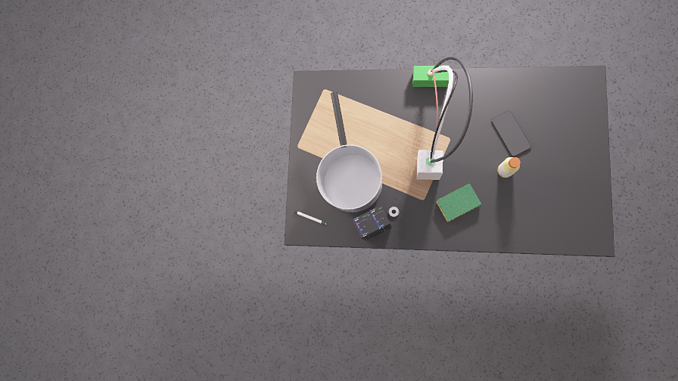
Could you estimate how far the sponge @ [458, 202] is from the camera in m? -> 1.43 metres
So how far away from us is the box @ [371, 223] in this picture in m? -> 1.31 metres
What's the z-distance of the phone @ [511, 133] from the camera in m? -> 1.46 metres
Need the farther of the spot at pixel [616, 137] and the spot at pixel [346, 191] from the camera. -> the spot at pixel [616, 137]
